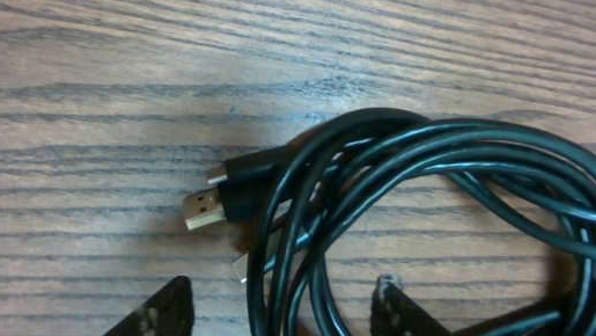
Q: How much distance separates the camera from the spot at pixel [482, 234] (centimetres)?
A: 14.9
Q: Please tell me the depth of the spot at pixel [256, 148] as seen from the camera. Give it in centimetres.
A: 13.6
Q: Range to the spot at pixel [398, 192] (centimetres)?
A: 14.4
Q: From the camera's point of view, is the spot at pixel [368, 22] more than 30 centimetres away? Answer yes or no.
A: no
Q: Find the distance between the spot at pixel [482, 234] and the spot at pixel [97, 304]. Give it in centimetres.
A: 14.5
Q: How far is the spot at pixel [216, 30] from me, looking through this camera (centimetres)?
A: 13.3
